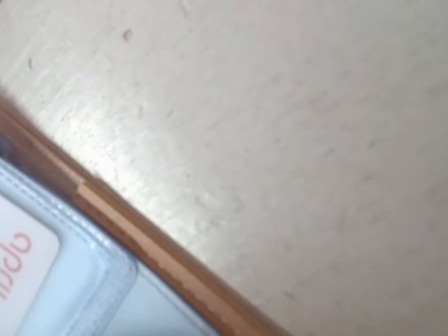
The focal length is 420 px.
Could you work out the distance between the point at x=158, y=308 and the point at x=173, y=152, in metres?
That's roughly 0.029 metres.
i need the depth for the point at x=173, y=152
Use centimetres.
The point at x=173, y=152 sits about 8.3 centimetres away.
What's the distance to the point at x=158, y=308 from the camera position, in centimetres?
It's roughly 8.4 centimetres from the lens.
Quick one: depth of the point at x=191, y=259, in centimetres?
The camera is 8.7 centimetres from the point at x=191, y=259.
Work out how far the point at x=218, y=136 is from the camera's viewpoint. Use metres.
0.080 metres, roughly.
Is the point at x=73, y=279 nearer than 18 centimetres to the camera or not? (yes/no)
Yes.
